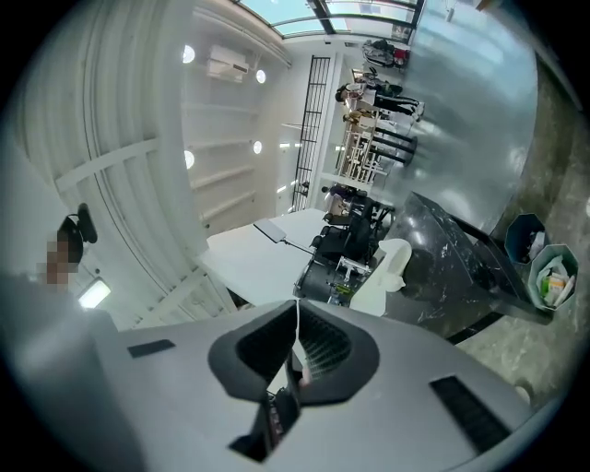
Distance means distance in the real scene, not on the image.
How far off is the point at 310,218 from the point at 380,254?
12.920ft

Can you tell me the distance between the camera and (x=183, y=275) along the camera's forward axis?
73.30 inches

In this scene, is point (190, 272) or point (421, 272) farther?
point (190, 272)

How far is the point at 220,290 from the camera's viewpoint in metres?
2.490

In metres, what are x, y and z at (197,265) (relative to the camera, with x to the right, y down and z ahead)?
(-1.686, 0.579, 2.074)

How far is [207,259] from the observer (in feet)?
5.707

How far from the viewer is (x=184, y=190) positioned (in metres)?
1.296

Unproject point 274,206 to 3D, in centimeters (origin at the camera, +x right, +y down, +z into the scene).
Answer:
(-121.5, -144.8, 775.3)

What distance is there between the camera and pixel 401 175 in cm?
218.3

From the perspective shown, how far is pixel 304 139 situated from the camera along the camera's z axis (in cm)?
556.7

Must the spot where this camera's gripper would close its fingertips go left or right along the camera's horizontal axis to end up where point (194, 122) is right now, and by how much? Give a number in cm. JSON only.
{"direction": "left", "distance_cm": 338.4}

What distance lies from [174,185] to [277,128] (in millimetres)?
6090

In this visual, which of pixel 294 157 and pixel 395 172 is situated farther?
pixel 294 157

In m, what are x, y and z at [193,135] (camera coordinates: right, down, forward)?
(-3.503, -3.332, 3.523)

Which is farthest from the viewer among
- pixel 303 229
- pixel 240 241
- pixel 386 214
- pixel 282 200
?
pixel 282 200

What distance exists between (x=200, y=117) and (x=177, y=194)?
4.544 metres

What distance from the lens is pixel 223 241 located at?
3073 millimetres

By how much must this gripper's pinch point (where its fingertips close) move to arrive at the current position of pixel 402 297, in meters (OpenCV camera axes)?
(0.332, 0.145, 0.233)

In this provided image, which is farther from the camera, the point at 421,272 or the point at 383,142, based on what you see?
the point at 383,142

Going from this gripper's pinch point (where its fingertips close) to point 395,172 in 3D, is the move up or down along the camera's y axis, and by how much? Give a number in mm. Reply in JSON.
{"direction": "up", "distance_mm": 1410}

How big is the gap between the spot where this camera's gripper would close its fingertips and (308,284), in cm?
193.2

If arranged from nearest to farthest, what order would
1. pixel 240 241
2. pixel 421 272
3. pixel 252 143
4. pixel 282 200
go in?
pixel 421 272, pixel 240 241, pixel 252 143, pixel 282 200

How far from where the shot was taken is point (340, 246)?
7.248ft

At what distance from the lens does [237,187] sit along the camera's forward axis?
6490 millimetres

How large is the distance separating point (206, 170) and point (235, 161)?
148.4 centimetres

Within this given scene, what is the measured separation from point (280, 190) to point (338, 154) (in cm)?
348.4

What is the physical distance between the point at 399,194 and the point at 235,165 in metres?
6.438
